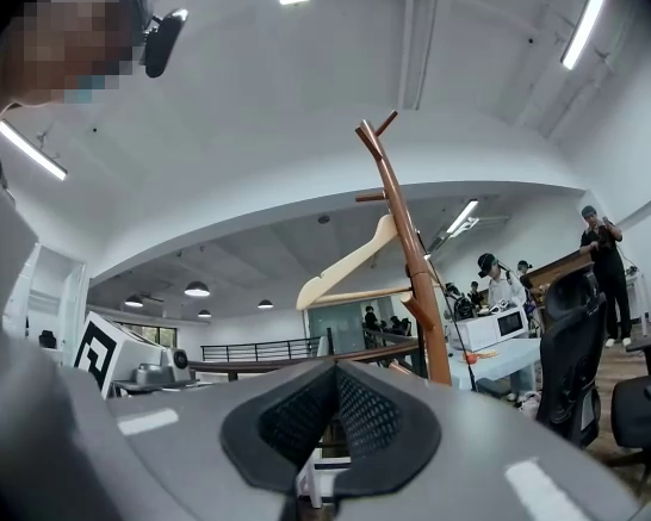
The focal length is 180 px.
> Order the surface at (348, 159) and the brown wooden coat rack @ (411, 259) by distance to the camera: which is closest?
That's the brown wooden coat rack @ (411, 259).
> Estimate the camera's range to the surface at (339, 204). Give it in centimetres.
Approximately 147.2 centimetres.
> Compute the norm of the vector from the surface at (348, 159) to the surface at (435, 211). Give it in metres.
Approximately 3.014 metres.
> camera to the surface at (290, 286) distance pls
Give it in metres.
It's about 5.870 metres away.
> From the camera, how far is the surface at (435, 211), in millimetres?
3544 millimetres or so.
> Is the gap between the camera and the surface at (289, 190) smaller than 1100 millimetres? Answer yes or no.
No
